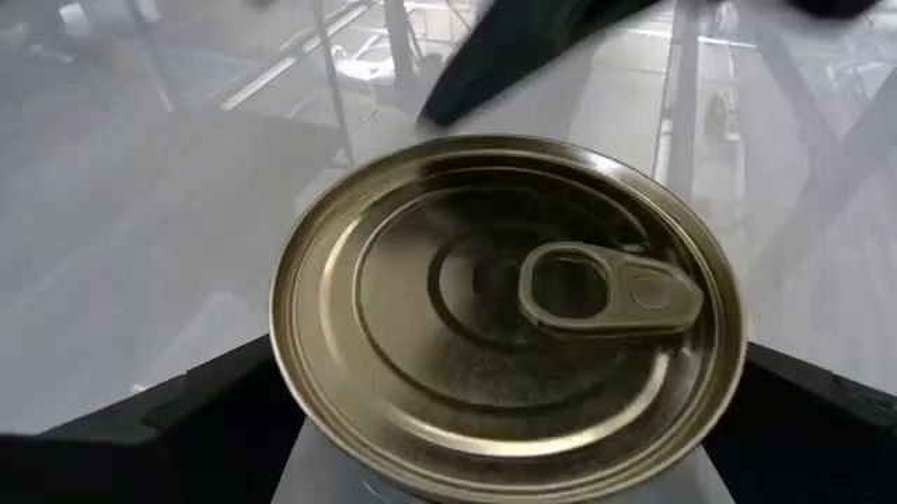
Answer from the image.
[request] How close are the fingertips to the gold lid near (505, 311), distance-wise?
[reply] 2.5 cm
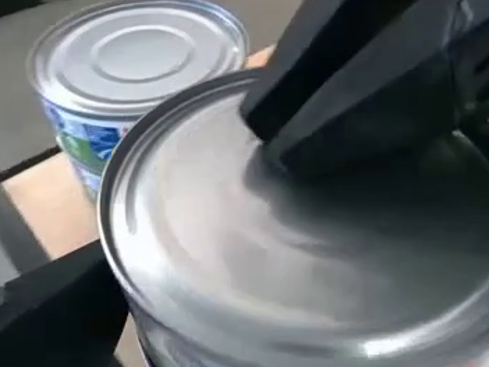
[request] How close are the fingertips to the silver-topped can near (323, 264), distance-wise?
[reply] 3.2 cm
